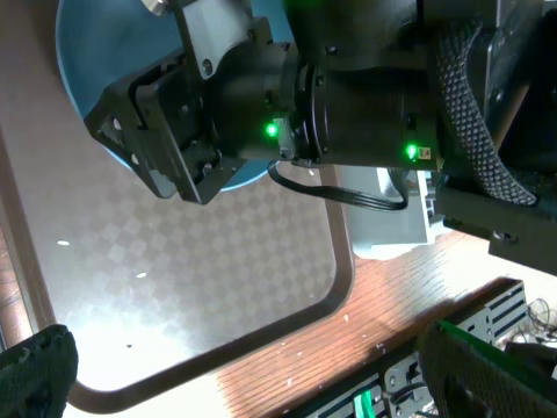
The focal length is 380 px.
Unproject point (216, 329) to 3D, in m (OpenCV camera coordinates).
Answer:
(-0.058, 0.111, 0.343)

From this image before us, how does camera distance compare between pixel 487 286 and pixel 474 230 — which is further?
pixel 487 286

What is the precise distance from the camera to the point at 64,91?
0.898 feet

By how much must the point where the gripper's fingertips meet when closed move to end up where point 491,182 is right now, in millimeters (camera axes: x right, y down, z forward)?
(70, -41, 18)

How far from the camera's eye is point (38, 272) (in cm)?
26.5

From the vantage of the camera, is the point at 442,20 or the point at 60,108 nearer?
the point at 442,20

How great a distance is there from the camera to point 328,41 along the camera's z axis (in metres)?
0.115

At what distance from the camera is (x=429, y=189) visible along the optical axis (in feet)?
1.160

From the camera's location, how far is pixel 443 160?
0.130 metres

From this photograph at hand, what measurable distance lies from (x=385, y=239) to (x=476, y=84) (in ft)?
0.953

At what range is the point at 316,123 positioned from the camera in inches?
5.93

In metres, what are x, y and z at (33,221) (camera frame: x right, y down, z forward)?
(-0.182, 0.009, 0.263)

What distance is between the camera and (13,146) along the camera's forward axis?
0.256 meters

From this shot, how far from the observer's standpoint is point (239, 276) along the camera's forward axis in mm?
355

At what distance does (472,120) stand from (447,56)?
19 millimetres

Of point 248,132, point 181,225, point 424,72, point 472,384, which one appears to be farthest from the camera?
point 181,225

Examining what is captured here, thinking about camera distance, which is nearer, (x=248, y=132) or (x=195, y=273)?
(x=248, y=132)

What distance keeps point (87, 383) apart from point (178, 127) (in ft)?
0.777

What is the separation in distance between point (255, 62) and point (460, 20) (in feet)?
0.295

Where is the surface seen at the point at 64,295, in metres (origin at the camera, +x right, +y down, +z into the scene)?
(-0.165, 0.067, 0.275)

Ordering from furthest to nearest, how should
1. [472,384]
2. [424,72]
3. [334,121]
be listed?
[334,121]
[424,72]
[472,384]

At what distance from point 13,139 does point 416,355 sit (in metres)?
0.465

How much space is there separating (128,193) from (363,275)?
0.904ft

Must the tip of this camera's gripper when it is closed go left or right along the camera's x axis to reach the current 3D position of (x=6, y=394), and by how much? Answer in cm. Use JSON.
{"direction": "left", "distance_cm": 4.1}

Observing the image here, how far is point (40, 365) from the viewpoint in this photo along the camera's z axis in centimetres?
7.6

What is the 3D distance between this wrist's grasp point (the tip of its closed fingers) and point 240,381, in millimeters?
296

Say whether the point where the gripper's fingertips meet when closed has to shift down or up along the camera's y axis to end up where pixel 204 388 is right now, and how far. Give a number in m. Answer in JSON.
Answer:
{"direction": "down", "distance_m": 0.130}
